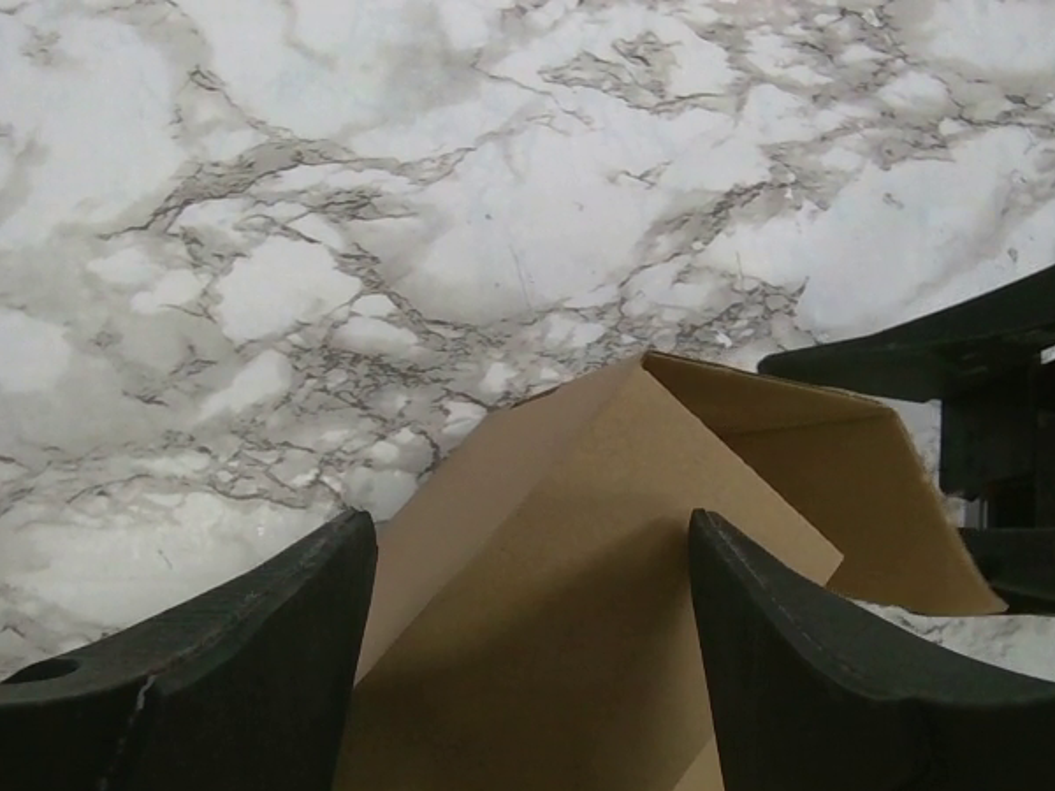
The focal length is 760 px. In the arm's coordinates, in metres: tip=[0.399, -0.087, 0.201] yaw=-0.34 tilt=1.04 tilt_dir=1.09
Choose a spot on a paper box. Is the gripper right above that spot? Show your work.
Paper box: at (588, 580)
Spot straight below the gripper: (529, 527)
Gap right in the picture ≈ 0.011 m
Gap up in the picture ≈ -0.011 m
Picture right, in the arm's axes = (cos(yaw), sin(yaw)) = (cos(-0.34), sin(-0.34)) = (0.943, -0.333)
Picture up, in the arm's axes = (-sin(yaw), cos(yaw)) = (0.333, 0.943)
Move = gap right × picture right + gap up × picture up = 0.011 × (0.943, -0.333) + (-0.011) × (0.333, 0.943) = (0.007, -0.014) m
Target = tip + move = (0.399, -0.087) + (0.007, -0.014) = (0.406, -0.101) m
Length of the move = √(0.007² + (-0.014)²) = 0.016 m
Lined up (within 0.02 m)? 0.016 < 0.02, so yes
